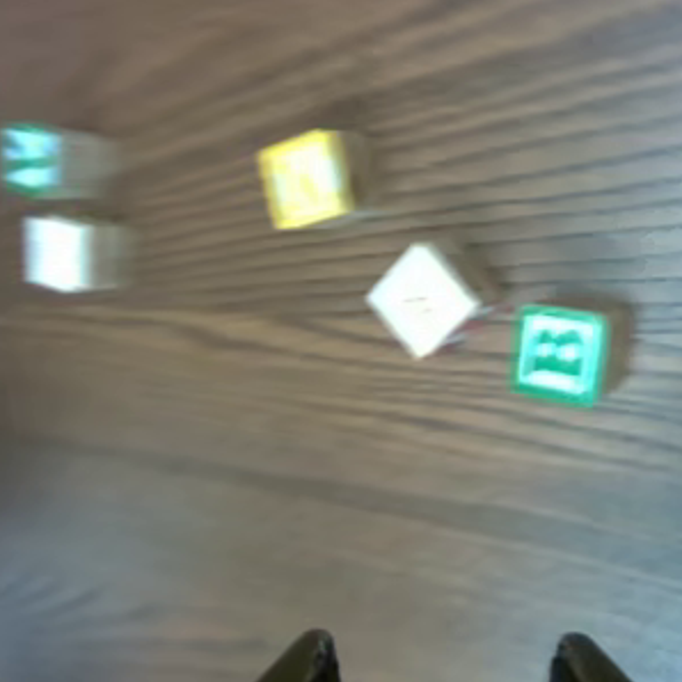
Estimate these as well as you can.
To group a napkin with the green-faced block at column 561, row 353, which side of the photo, right or left, should it be placed on? -> right
Would moving the yellow block at column 300, row 163 leftward in the camera view bring it horizontally closer to the green-faced block at column 561, row 353? -> no
